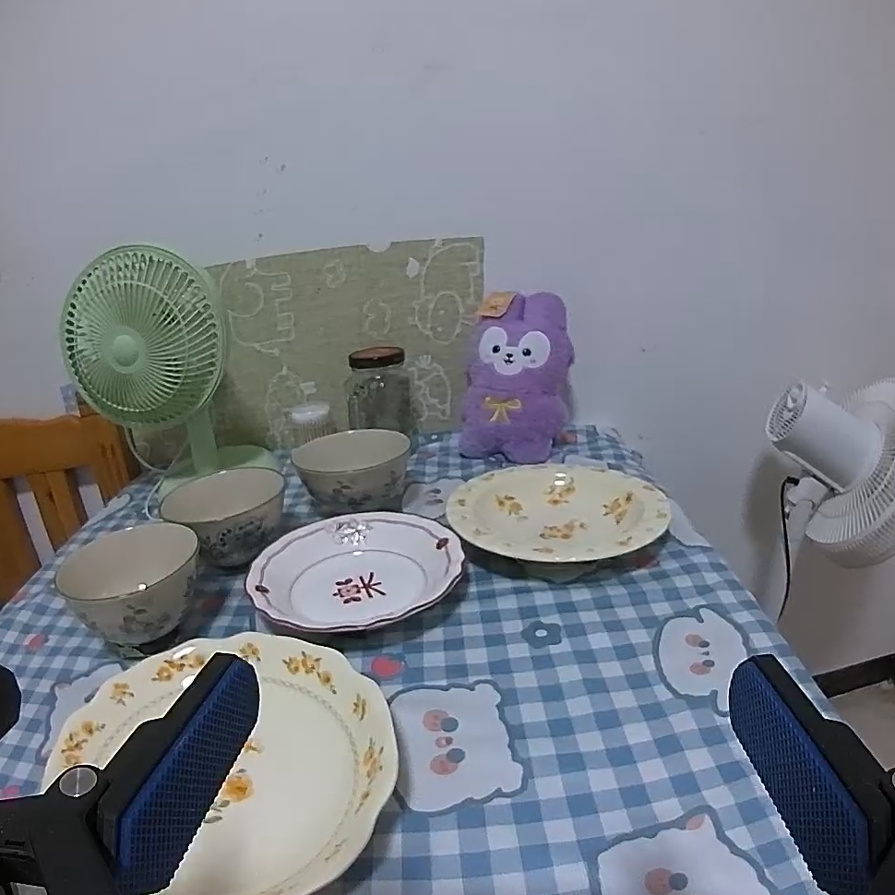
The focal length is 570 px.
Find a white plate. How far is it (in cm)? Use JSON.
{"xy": [346, 573], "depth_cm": 47.3}
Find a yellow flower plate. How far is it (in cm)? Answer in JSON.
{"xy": [535, 515], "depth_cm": 55.8}
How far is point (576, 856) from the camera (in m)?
0.234
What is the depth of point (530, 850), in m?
0.239
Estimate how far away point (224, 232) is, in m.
0.656
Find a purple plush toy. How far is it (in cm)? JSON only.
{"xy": [515, 411], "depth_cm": 67.7}
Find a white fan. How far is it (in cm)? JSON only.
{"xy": [874, 457], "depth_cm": 64.9}
